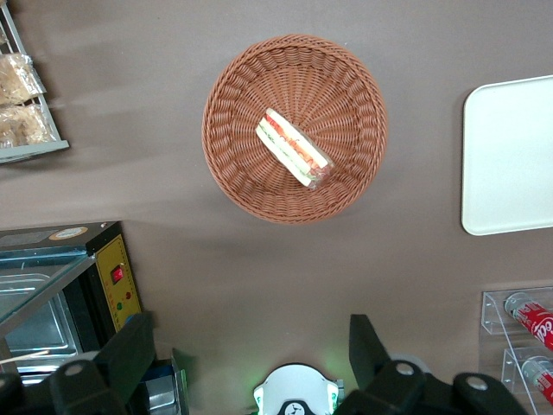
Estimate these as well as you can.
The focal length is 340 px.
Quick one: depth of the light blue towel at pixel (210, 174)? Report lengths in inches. not in view
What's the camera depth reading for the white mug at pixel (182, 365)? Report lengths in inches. not in frame
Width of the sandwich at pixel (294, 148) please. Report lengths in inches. ~2.1 inches
